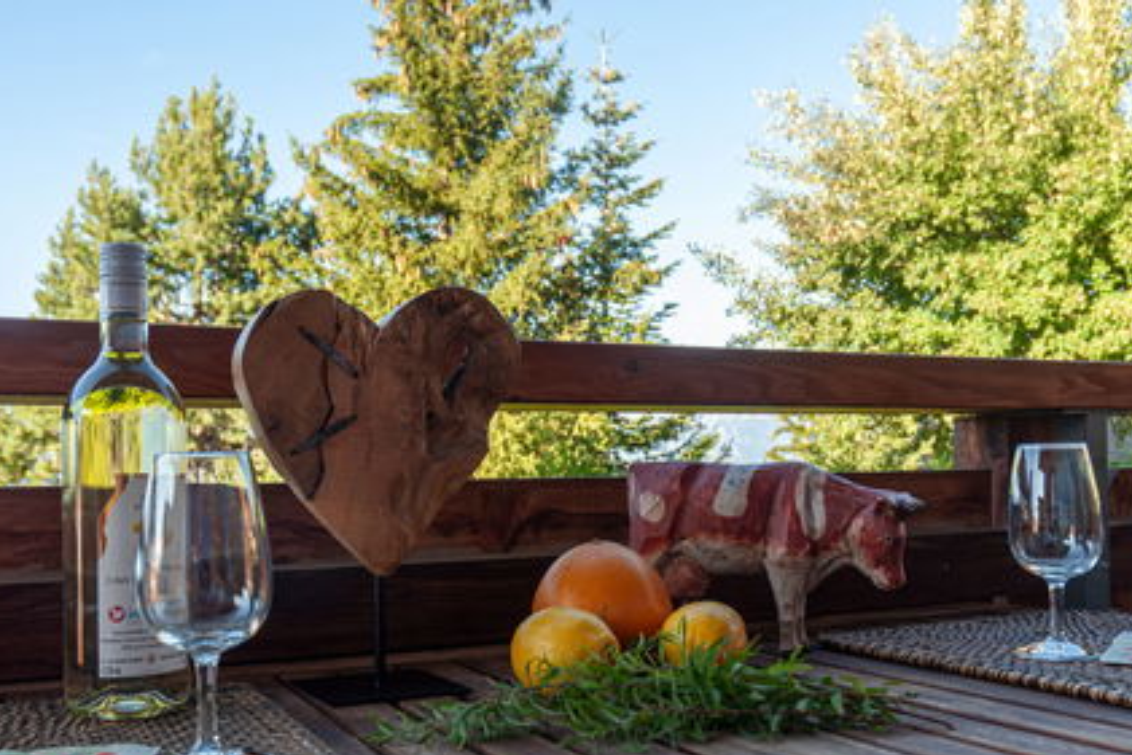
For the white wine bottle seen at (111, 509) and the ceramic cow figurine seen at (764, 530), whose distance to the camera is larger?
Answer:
The ceramic cow figurine.
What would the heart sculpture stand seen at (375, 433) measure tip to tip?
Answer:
26.7 centimetres.
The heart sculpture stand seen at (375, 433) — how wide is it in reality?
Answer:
16.2 centimetres.
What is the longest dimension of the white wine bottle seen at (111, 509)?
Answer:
30.8 centimetres.
